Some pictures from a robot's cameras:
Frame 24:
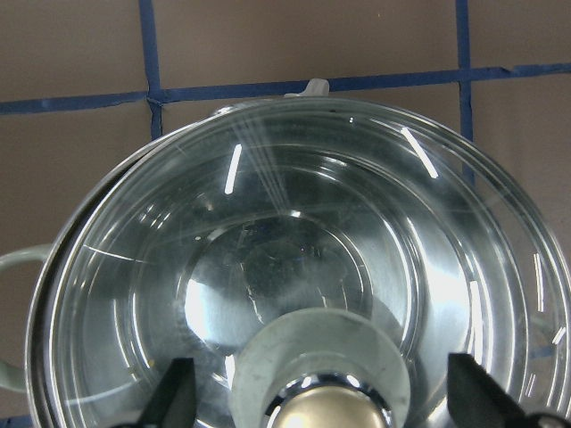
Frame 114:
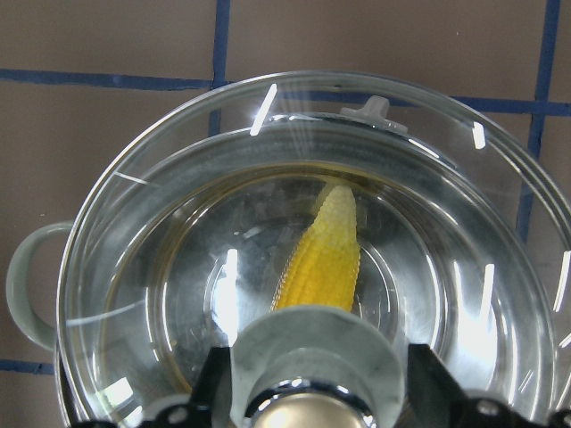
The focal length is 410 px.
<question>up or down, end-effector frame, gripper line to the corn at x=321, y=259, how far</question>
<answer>2.5 cm up</answer>
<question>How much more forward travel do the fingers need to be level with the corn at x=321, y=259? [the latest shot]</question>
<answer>8.1 cm</answer>
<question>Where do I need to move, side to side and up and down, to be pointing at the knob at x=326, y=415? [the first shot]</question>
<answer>0.0 cm to the right, then 0.2 cm down</answer>
